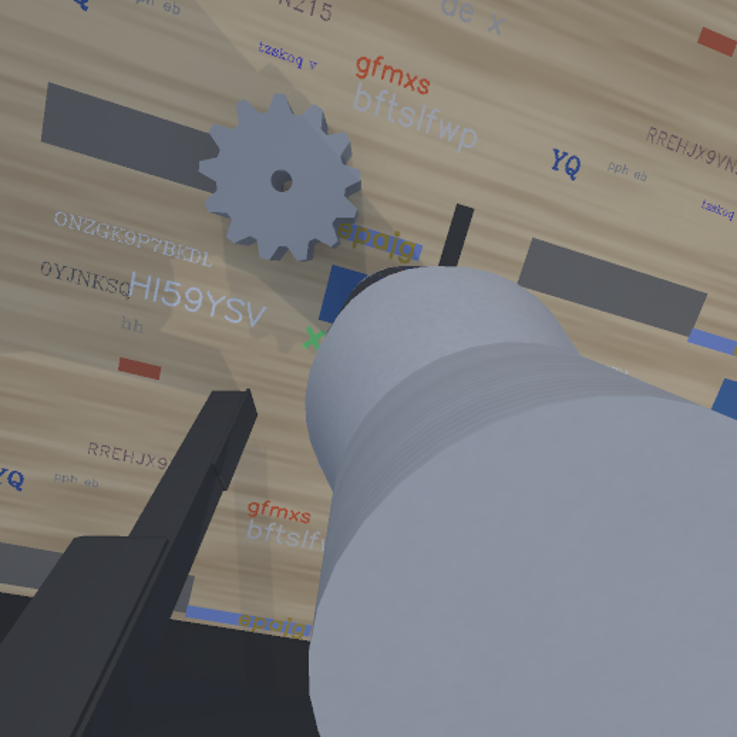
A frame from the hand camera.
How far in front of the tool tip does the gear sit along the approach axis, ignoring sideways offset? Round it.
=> Approximately 3 centimeters.
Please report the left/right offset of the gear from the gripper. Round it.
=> Should be 4 centimeters to the left.
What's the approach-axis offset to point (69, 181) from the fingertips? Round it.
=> Looks like 4 centimeters.
